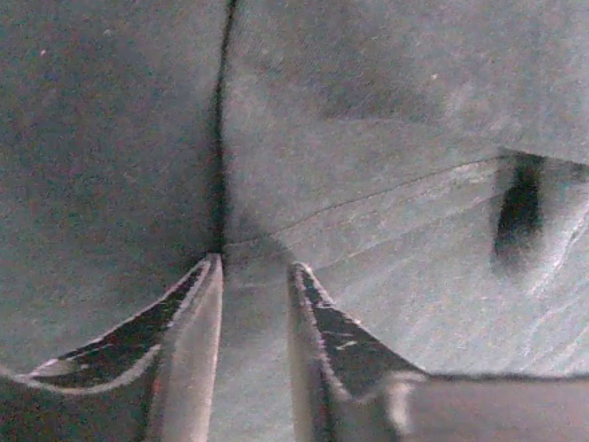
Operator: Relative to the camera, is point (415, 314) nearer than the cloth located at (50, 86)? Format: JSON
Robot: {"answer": false}
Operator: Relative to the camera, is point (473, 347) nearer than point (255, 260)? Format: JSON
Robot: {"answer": false}
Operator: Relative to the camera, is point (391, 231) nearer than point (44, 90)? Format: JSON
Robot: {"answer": false}
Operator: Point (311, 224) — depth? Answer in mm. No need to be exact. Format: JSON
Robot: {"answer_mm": 155}
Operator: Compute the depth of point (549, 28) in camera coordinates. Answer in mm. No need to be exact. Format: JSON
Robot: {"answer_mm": 135}
